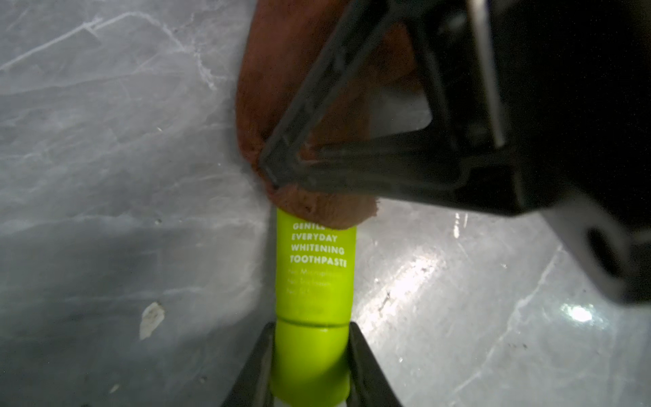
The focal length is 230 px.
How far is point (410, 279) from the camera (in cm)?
11.1
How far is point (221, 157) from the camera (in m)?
0.11
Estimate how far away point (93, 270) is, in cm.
9.6
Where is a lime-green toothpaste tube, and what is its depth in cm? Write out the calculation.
Location: (315, 256)
Edges: (276, 307), (351, 310)
Size in pixels = √((351 - 276)² + (310 - 307)²) = 75 px
Actual size ≈ 2.9 cm
Distance = focal length · actual size / size in pixels = 230 · 2.9 / 75 = 8.9 cm
